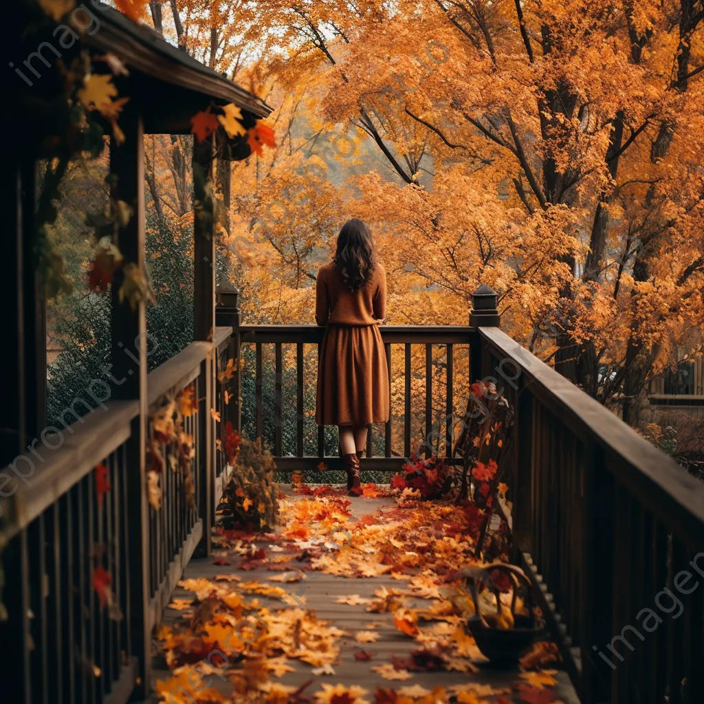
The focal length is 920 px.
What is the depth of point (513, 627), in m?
3.412
